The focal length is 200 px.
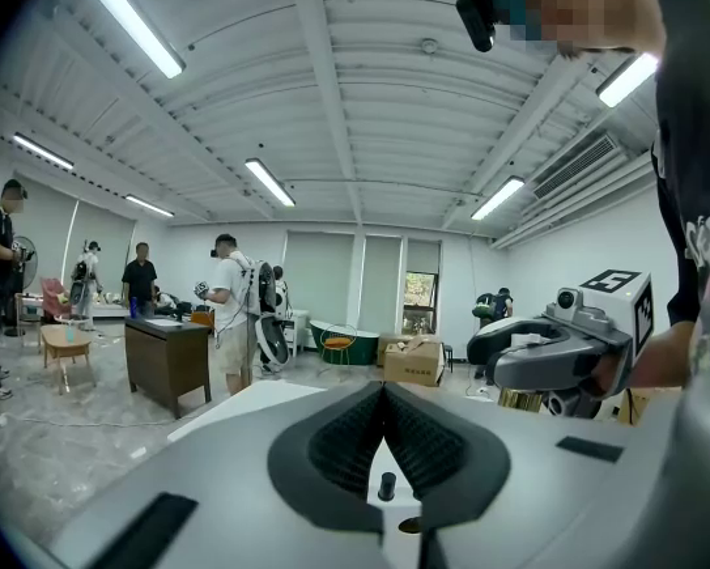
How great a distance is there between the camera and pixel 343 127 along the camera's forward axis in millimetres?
1697

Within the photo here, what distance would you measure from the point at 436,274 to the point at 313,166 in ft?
9.879

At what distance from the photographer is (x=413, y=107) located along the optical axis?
1.376 metres

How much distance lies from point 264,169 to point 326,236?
2.145 metres

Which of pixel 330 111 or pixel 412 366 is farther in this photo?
pixel 412 366

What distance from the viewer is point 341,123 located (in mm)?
1643

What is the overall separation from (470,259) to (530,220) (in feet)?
4.802

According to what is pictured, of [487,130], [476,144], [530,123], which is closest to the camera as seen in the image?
[530,123]

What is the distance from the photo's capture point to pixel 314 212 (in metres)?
3.910

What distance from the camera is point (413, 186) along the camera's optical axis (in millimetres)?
2329

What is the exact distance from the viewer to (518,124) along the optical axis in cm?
105.9

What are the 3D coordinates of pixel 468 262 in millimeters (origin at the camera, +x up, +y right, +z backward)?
(458, 2324, -3636)

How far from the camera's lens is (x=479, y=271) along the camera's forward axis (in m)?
3.584

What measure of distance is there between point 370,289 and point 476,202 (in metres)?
2.541

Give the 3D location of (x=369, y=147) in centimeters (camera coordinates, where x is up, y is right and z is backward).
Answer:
(159.6, 13.4, -201.4)

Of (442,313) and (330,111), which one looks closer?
(330,111)

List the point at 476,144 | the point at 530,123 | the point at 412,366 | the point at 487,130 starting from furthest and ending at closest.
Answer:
the point at 412,366 → the point at 476,144 → the point at 487,130 → the point at 530,123

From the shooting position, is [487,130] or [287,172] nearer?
[487,130]

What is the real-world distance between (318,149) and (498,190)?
2224 millimetres

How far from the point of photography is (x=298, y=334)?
3.725m

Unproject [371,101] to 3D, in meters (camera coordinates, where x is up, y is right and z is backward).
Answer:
(1.644, 0.107, -1.385)

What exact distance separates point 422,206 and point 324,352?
310.0 cm

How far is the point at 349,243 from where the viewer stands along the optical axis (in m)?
4.102
